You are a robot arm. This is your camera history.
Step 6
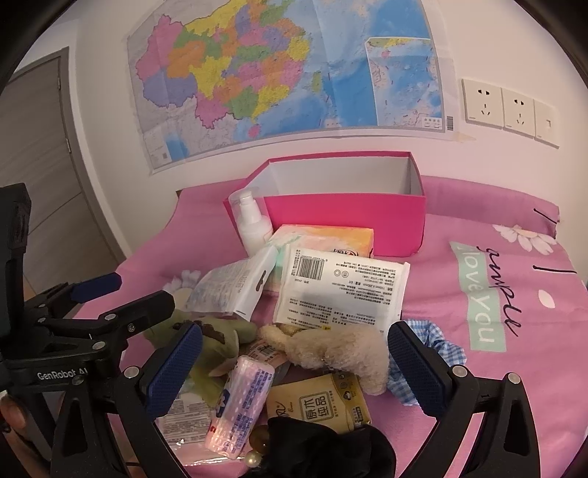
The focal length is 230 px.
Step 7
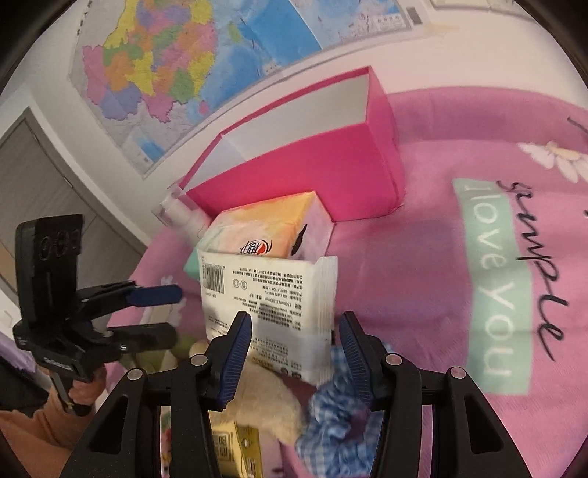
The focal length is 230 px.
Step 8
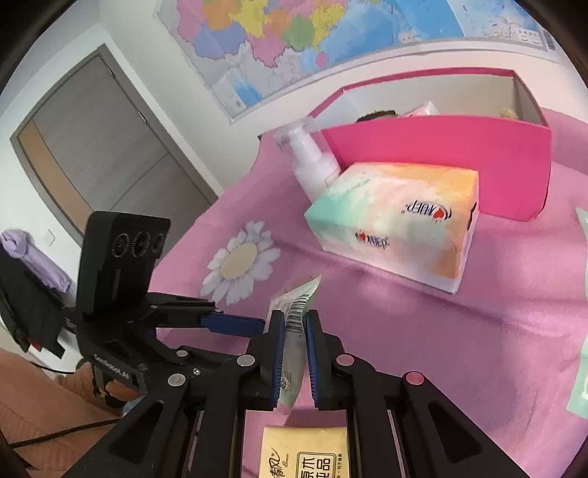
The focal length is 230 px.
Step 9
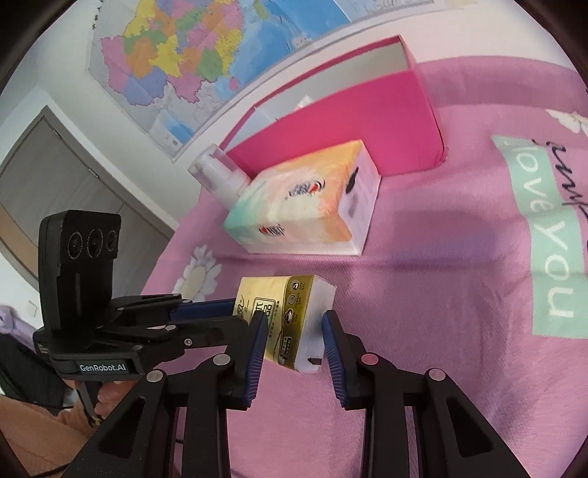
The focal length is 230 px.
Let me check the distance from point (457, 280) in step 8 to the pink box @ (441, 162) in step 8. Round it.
About 10 centimeters.
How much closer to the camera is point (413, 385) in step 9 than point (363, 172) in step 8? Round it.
12 centimeters.
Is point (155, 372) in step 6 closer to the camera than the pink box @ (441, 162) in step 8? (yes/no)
Yes.
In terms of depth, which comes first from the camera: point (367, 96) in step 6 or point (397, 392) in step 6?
Point (397, 392) in step 6.
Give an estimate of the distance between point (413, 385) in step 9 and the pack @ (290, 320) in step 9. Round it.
About 7 centimeters.
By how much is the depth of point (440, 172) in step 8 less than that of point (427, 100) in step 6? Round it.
15 centimeters.
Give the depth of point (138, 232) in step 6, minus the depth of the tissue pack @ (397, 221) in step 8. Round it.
90 centimeters.
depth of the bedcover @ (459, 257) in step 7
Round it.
About 13 centimeters.
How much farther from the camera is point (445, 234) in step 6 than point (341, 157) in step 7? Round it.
16 centimeters.
